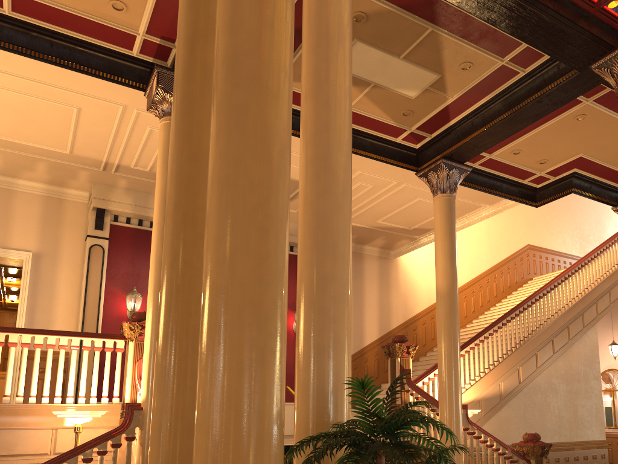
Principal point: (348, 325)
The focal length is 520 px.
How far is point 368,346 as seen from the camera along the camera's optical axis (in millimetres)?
13364

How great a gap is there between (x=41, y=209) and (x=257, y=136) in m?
9.63

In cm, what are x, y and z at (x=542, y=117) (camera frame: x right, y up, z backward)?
(258, 283, -715)

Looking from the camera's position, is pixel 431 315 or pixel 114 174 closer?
pixel 114 174

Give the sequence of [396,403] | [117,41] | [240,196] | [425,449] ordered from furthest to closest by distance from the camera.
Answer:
[396,403], [117,41], [425,449], [240,196]

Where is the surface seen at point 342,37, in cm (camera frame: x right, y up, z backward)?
(-8, 193, -352)

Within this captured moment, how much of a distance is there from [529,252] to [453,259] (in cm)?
1011

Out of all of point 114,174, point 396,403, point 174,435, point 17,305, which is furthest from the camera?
point 17,305

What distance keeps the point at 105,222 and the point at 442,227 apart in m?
6.50

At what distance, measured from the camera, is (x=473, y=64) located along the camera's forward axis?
652 centimetres

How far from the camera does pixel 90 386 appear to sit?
9600 mm

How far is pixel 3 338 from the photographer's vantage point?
6089mm

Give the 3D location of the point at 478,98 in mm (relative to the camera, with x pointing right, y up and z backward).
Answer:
(1726, 3119, -7223)

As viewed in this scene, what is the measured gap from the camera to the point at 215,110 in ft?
7.26

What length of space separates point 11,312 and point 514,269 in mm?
14589

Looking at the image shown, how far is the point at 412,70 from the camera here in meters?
6.61

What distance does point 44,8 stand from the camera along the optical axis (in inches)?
219

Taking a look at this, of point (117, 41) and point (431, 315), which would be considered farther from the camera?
point (431, 315)

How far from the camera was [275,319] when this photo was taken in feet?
6.79

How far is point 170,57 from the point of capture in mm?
6313

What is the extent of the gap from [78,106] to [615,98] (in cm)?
755

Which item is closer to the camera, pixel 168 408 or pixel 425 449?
pixel 425 449

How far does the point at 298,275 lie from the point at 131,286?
26.6ft
